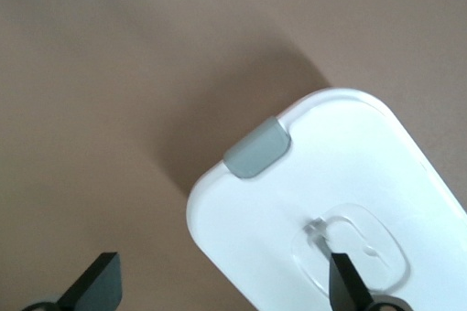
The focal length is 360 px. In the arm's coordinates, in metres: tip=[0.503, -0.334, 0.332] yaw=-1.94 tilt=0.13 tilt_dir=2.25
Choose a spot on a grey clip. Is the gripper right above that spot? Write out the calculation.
Grey clip: at (257, 148)
Going straight down, the gripper lands at: (250, 168)
Error right in the picture ≈ 0.007 m
Error up in the picture ≈ 0.020 m
Picture right, in the arm's axes = (cos(yaw), sin(yaw)) = (cos(-1.94), sin(-1.94)) = (-0.361, -0.933)
Picture up, in the arm's axes = (-sin(yaw), cos(yaw)) = (0.933, -0.361)
Move = error right · picture right + error up · picture up = 0.007 · (-0.361, -0.933) + 0.020 · (0.933, -0.361) = (0.016, -0.014) m
Target = tip + move = (0.503, -0.334) + (0.016, -0.014) = (0.519, -0.348) m
Length of the move = √(0.016² + (-0.014)²) = 0.021 m
Lined up (within 0.02 m)? 0.021 ≥ 0.02, so no
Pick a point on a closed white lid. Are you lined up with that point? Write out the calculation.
Closed white lid: at (354, 193)
Going straight down, the gripper lands at: (250, 168)
Error right in the picture ≈ 0.104 m
Error up in the picture ≈ -0.030 m
Picture right, in the arm's axes = (cos(yaw), sin(yaw)) = (cos(-1.94), sin(-1.94)) = (-0.361, -0.933)
Picture up, in the arm's axes = (-sin(yaw), cos(yaw)) = (0.933, -0.361)
Move = error right · picture right + error up · picture up = 0.104 · (-0.361, -0.933) + (-0.030) · (0.933, -0.361) = (-0.066, -0.086) m
Target = tip + move = (0.503, -0.334) + (-0.066, -0.086) = (0.437, -0.420) m
Length of the move = √((-0.066)² + (-0.086)²) = 0.108 m
Lined up (within 0.02 m)? 0.108 ≥ 0.02, so no
